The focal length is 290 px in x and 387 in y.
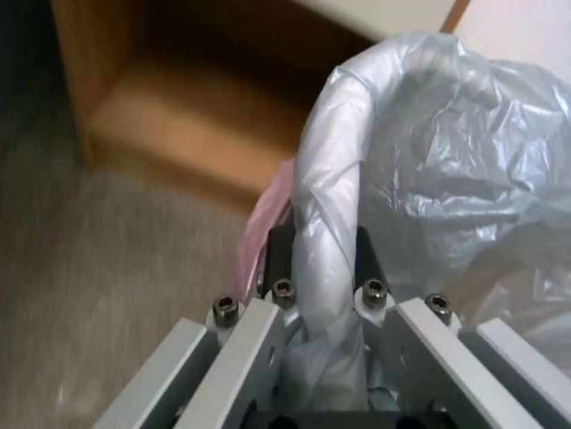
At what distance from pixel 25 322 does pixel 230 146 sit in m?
0.29

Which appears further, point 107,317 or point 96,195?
point 96,195

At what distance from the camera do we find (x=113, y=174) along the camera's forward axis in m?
0.43

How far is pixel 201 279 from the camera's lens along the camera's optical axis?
1.305ft

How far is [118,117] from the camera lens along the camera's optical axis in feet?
1.33

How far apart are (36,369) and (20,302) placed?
0.06m

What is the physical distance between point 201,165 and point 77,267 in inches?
7.12

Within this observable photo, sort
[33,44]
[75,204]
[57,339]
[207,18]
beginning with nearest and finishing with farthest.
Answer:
[57,339]
[75,204]
[33,44]
[207,18]

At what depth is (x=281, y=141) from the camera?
494 millimetres

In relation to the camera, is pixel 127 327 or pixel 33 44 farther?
pixel 33 44

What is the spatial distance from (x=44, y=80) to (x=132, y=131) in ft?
0.67

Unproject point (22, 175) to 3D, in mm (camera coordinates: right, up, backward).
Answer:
(-356, 38, -386)

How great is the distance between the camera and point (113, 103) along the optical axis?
412mm

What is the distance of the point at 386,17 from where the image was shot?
272mm

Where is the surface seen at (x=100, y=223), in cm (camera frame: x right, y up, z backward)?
(-25.3, -1.1, -39.0)

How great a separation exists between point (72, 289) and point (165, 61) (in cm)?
30.4

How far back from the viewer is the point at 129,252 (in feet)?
1.26

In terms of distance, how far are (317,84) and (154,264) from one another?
0.41m

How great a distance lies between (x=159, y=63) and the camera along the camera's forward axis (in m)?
0.48

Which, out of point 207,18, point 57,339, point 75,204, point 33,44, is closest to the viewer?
point 57,339

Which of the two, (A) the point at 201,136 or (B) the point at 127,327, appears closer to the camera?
(B) the point at 127,327

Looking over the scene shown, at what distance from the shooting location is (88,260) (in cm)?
36.3

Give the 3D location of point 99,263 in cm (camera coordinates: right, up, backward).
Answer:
(-23.9, -4.8, -36.6)
